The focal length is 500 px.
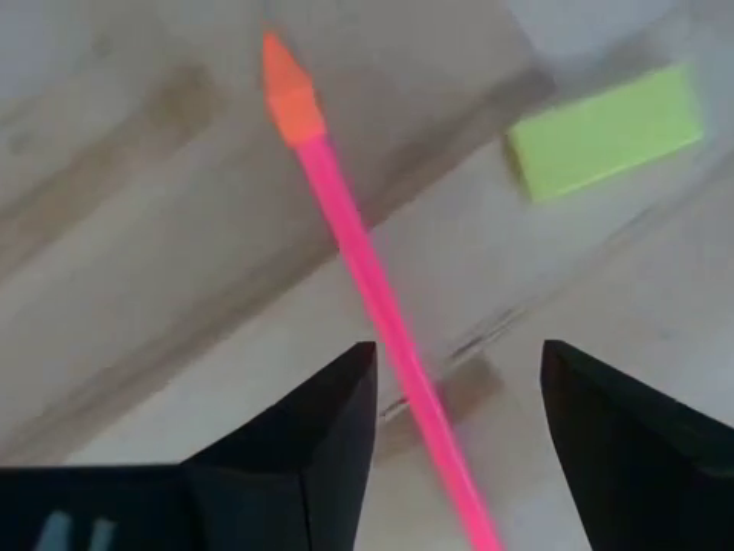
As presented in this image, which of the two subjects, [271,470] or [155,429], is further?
[155,429]

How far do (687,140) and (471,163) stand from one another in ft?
0.188

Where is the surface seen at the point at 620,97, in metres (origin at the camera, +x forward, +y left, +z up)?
(0.118, -0.063, 0.045)

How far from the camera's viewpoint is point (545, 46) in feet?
0.390

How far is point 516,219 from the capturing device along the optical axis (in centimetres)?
12.6

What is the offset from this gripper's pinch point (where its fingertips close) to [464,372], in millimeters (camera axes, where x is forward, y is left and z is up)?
(25, -4, -8)

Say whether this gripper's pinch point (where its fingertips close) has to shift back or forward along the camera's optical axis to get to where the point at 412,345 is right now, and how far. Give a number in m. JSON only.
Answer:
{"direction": "forward", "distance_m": 0.024}

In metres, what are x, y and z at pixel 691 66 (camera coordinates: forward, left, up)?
(0.119, -0.084, 0.054)

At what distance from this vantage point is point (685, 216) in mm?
125

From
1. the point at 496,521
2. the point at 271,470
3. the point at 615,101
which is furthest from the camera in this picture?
the point at 496,521

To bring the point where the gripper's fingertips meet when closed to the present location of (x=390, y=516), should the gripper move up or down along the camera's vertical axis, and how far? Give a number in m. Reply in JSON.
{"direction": "down", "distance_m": 0.050}

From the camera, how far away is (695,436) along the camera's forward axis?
59 millimetres

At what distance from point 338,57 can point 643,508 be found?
0.365ft

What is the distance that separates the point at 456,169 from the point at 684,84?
0.063 metres

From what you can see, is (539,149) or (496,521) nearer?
(539,149)

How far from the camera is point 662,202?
0.124 meters

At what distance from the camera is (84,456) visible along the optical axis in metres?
0.138

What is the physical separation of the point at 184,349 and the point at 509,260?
8.8 centimetres

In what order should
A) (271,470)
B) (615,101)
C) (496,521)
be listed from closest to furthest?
(271,470), (615,101), (496,521)

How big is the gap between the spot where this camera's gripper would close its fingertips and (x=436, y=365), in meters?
0.026

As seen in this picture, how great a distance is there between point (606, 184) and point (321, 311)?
0.082 meters

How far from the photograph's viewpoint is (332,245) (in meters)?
0.128

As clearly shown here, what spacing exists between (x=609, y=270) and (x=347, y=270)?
0.070 m

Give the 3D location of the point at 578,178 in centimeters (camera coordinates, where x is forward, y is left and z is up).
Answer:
(12.1, -5.4, 2.5)

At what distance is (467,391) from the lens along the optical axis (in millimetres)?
133

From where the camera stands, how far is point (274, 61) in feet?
0.395
